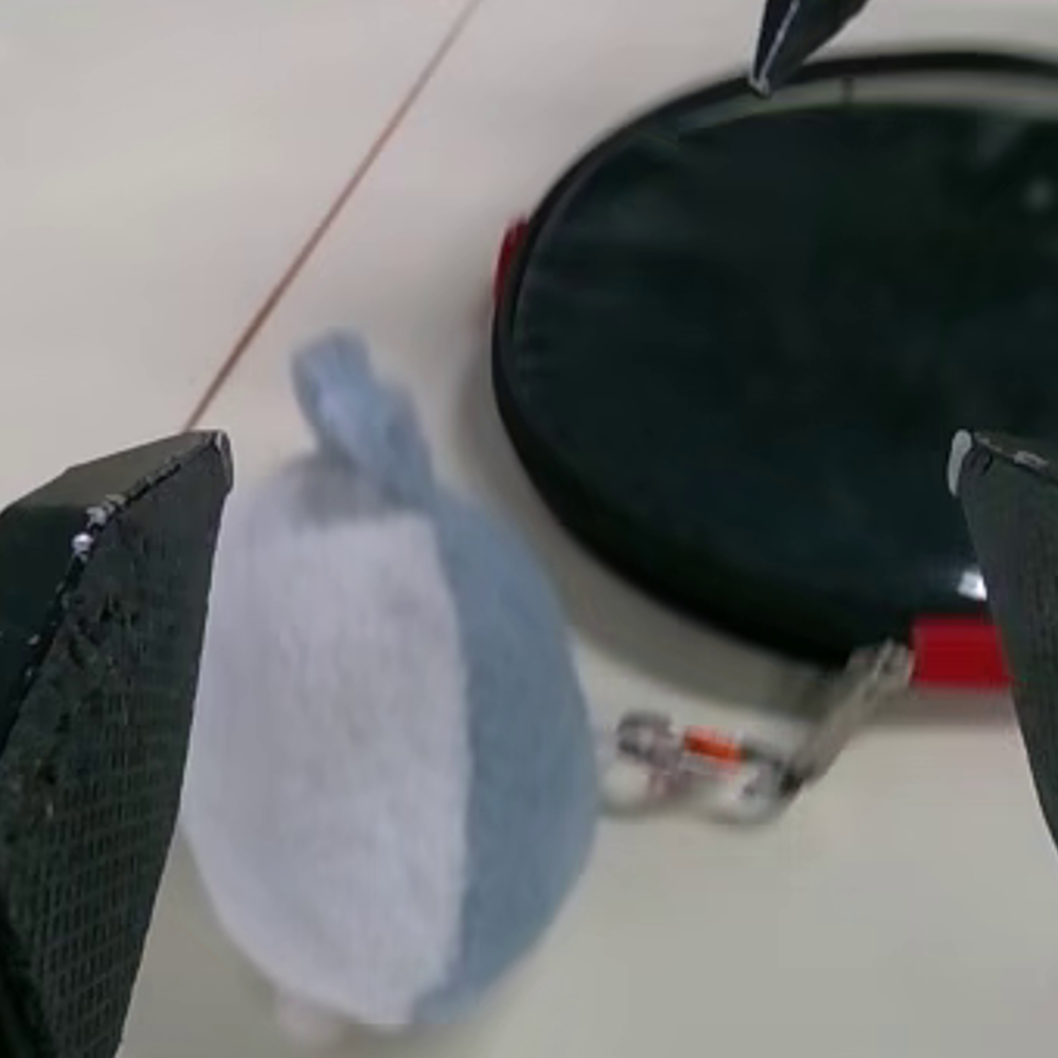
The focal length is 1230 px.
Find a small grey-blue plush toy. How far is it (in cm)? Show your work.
Location: (393, 751)
Edge pixels: (390, 387), (390, 1028)
Apparent size = 1028 − 387 = 641 px
Real size ≈ 8.8 cm
Distance = focal length × real size / apparent size = 1230 × 8.8 / 641 = 16.9 cm
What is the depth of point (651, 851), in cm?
20.8
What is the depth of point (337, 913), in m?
0.163
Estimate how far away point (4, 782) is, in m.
0.060
